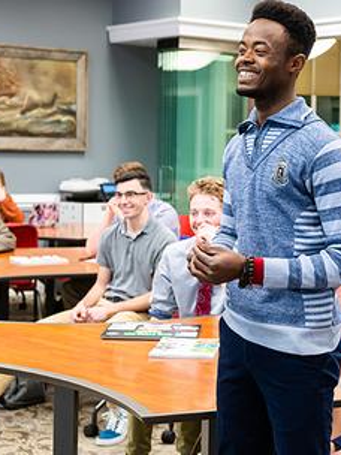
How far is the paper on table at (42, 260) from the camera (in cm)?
625.8
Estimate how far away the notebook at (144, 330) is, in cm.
373.2
